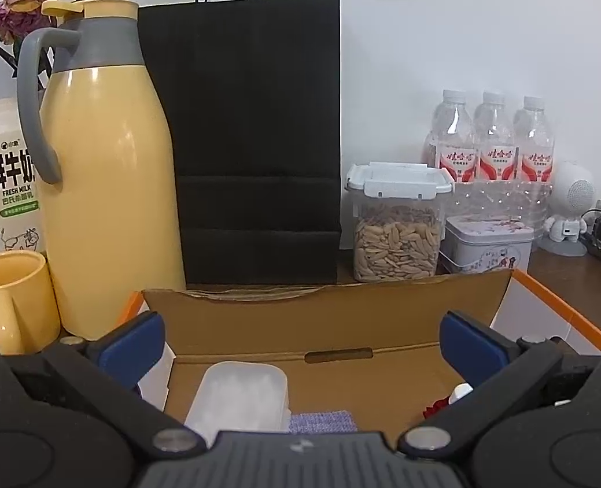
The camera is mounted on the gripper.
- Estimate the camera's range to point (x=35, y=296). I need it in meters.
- Close to 0.339 m.
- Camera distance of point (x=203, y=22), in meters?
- Its depth is about 0.423 m.
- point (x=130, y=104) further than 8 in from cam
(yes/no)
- Yes
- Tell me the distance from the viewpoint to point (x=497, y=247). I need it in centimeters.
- Close to 48.2 cm.
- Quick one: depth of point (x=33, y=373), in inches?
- It's 3.2 in away.
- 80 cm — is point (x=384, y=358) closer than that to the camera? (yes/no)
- Yes
